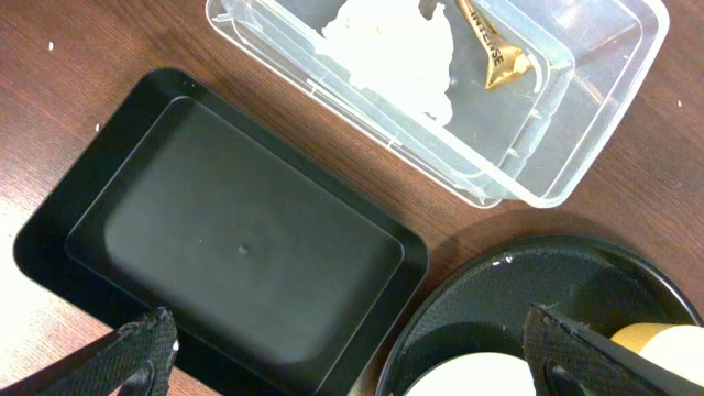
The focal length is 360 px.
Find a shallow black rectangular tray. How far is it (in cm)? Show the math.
Pixel: (194, 221)
Edges: (80, 156), (370, 357)
Size in pixels = √((370 - 80)² + (357 - 156)²) = 353 px
Actual size ≈ 27.8 cm
Depth = focal length · actual size / size in pixels = 360 · 27.8 / 353 = 28.4 cm
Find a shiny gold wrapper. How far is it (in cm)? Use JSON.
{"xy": [509, 62], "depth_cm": 32.5}
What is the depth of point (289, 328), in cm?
31.4
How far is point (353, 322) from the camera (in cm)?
32.2
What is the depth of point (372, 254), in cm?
32.7
